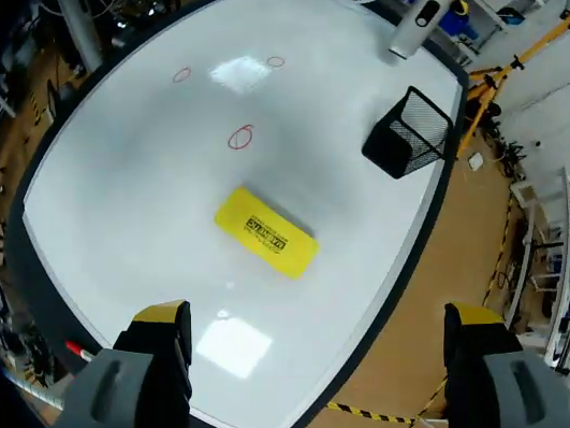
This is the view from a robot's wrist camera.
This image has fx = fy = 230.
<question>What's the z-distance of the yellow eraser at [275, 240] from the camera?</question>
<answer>In camera coordinates, the yellow eraser at [275, 240] has a depth of 22.7 cm.</answer>
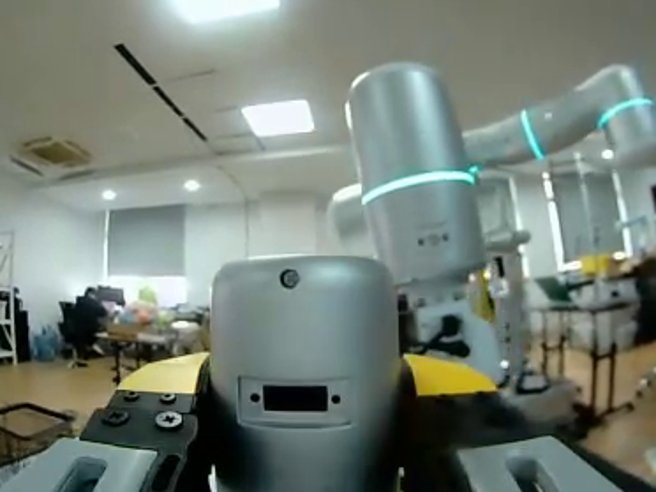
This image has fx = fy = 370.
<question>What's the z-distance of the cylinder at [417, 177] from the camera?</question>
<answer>In camera coordinates, the cylinder at [417, 177] has a depth of 27.7 cm.</answer>
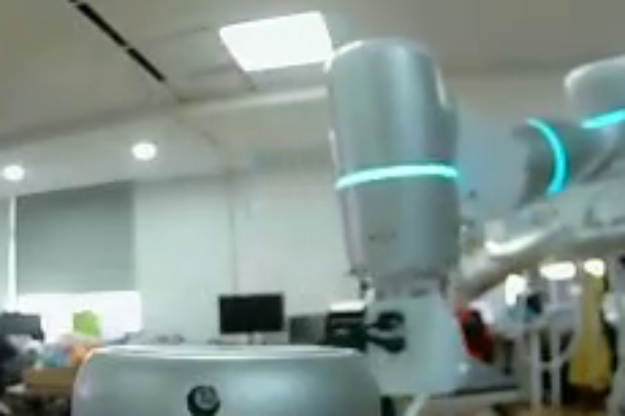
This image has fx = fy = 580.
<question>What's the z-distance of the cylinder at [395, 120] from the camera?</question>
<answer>In camera coordinates, the cylinder at [395, 120] has a depth of 42.5 cm.</answer>
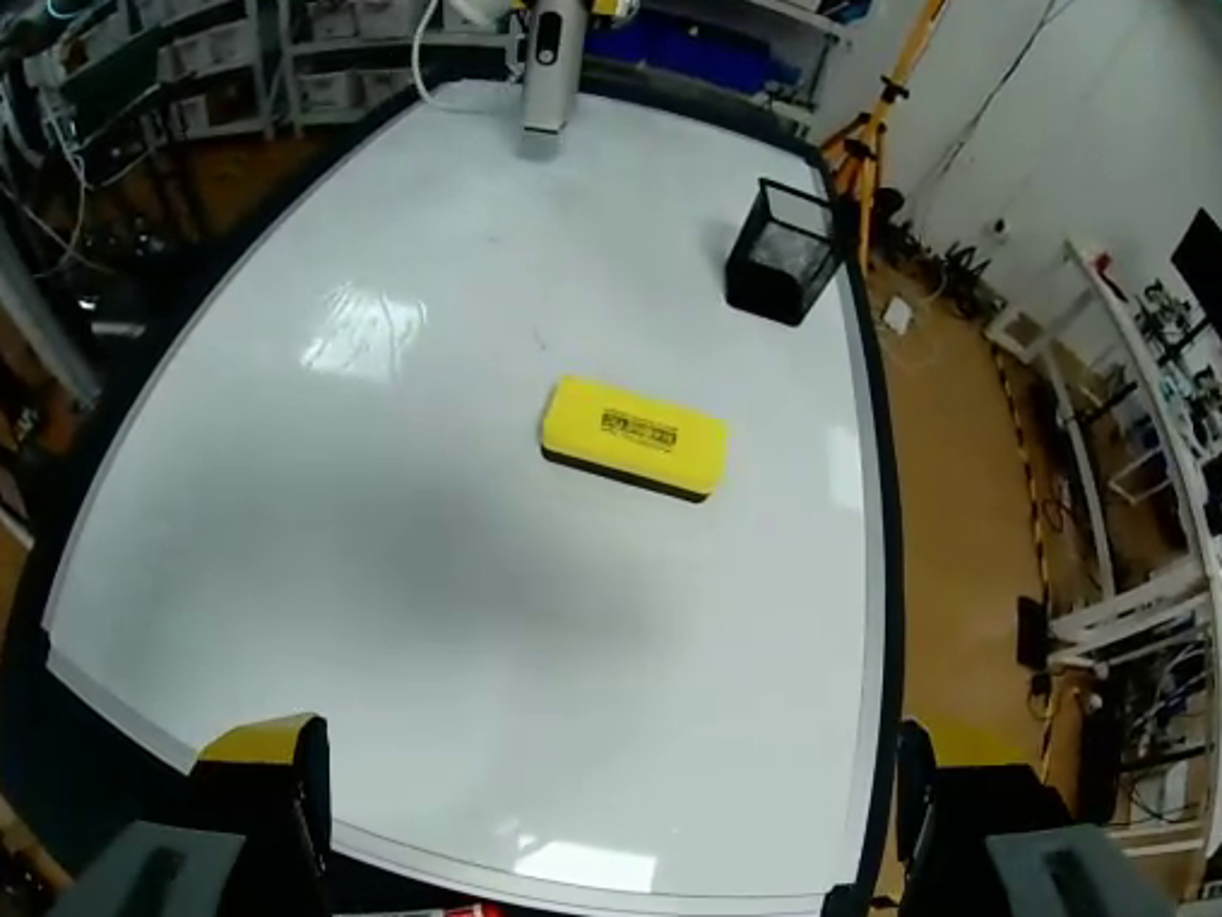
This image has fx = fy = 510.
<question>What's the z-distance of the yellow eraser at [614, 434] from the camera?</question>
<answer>In camera coordinates, the yellow eraser at [614, 434] has a depth of 29.5 cm.</answer>
